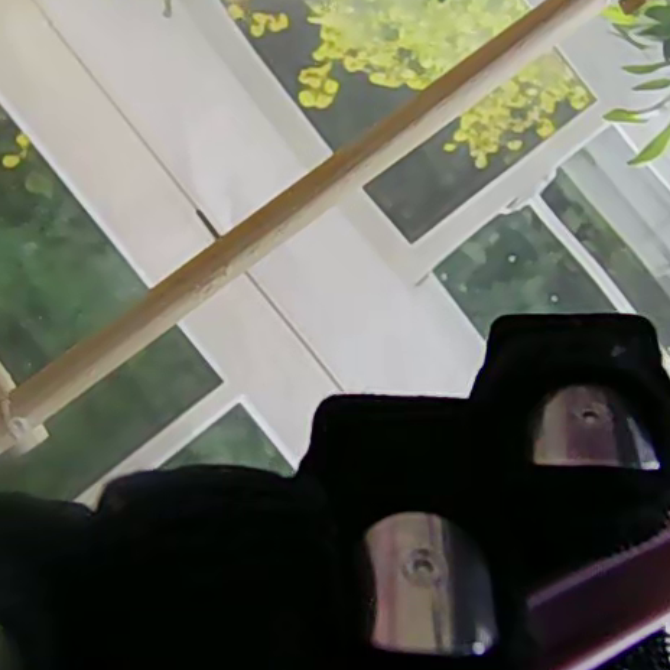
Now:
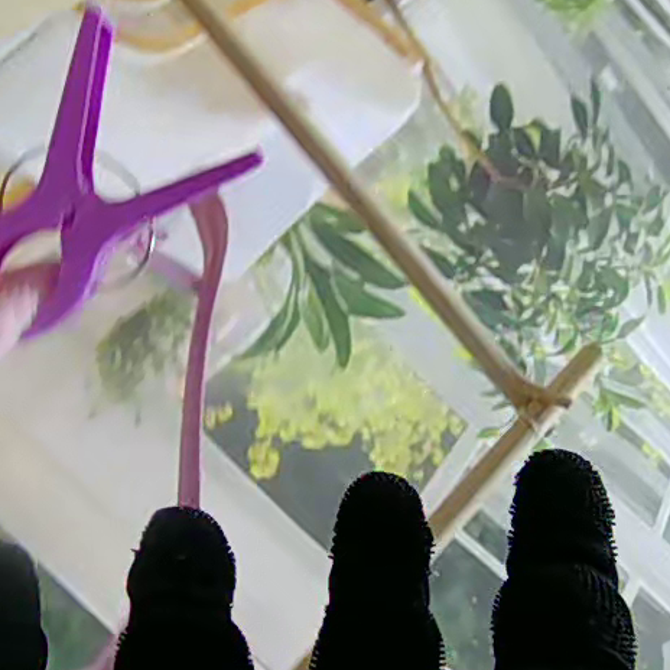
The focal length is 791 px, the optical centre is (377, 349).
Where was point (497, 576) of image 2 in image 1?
[591, 283]
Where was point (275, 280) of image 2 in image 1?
out of view
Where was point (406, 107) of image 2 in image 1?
out of view
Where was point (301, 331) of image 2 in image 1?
out of view
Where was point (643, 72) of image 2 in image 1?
out of view
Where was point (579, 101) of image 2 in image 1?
out of view
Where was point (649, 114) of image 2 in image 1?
out of view
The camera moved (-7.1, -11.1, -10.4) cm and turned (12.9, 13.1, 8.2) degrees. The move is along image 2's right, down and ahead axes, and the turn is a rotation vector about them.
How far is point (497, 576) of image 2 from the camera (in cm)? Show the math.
Match in image 1: (591, 283)
Lens distortion: small
With the camera's turn undone = (591, 283) rotated by (-12.9, -13.1, -8.2) degrees = (407, 445)
Disparity in y = 445 - 576 = -131 px
Pixels from centre = 445 - 349 = 96 px
Depth = (focal length * move down - pixels from centre * move ahead) / disparity = (791 * (-11.1) - 96 * (-10.4)) / (-131) = (-8780.1 - (-998.4)) / (-131) = -7781.7 / (-131) = 59.4 cm
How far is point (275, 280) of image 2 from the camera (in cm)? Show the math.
Match in image 1: out of view, so can't triangulate
Estimated depth ≈ 60.5 cm
